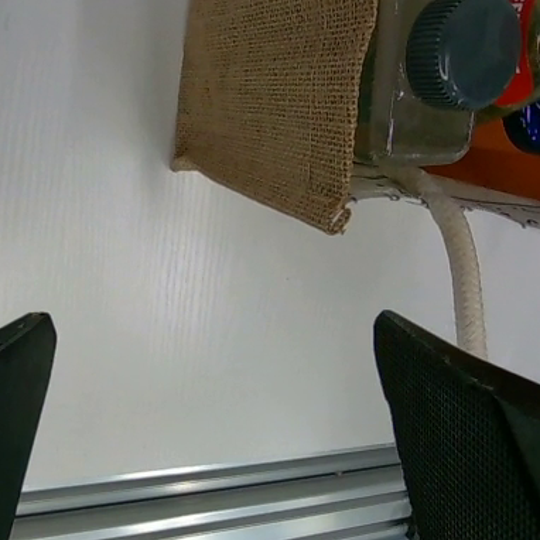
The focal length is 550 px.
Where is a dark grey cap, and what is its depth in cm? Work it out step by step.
Pixel: (462, 50)
Edge pixels: (406, 49), (520, 49)
Size in the image = 520 - 406 = 114 px
Actual size ≈ 3.6 cm
Distance = focal length · actual size / size in the image = 550 · 3.6 / 114 = 17.4 cm
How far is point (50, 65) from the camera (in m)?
0.286
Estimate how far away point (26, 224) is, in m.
0.304
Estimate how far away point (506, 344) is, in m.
0.483
